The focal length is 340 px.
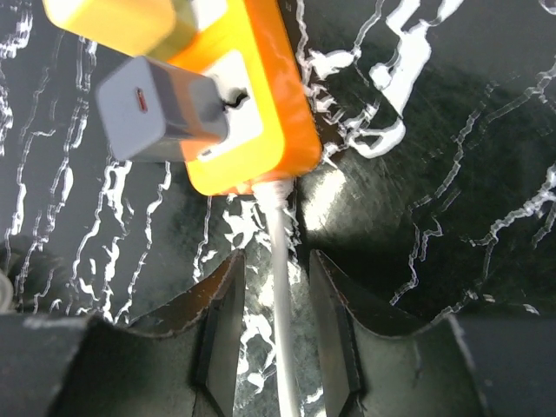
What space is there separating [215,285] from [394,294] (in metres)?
0.076

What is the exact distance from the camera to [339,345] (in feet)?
0.248

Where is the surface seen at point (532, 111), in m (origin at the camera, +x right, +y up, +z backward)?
(0.082, 0.033, -0.110)

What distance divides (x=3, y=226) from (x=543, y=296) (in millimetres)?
396

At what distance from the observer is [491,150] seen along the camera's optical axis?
4.57 inches

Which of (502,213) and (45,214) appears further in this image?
(45,214)

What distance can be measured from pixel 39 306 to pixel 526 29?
0.367 metres

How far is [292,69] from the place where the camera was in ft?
0.453

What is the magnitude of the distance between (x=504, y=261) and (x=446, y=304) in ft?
0.084

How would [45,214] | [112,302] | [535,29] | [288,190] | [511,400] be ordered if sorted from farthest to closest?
[45,214] > [112,302] > [288,190] > [535,29] > [511,400]

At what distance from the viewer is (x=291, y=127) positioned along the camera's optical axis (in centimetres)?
12.5

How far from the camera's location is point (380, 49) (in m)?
0.131

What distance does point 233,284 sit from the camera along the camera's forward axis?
4.15 inches

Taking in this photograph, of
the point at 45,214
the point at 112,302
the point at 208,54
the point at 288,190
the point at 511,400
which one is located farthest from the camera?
the point at 45,214

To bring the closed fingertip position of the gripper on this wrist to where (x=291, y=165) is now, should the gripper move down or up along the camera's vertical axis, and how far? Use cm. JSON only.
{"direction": "up", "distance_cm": 3.7}

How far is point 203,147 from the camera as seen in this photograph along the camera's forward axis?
0.129 metres

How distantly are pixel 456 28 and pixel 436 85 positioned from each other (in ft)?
0.065

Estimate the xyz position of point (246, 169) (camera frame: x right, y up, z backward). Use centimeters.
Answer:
(-1.3, 1.6, -12.9)

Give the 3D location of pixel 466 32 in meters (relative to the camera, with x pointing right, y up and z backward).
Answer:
(0.064, 0.062, -0.116)

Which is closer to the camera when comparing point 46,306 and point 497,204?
point 497,204

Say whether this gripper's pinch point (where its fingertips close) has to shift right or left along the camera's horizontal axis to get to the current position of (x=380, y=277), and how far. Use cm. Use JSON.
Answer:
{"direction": "right", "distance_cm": 4.2}

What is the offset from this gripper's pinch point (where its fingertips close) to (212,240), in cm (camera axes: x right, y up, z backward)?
(-3.5, 0.4, -3.4)

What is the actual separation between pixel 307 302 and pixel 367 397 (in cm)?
9.5

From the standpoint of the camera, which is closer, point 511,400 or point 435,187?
point 511,400

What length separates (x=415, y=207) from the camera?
13.0cm

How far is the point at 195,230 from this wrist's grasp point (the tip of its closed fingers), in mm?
61

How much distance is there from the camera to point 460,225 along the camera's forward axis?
0.123 meters
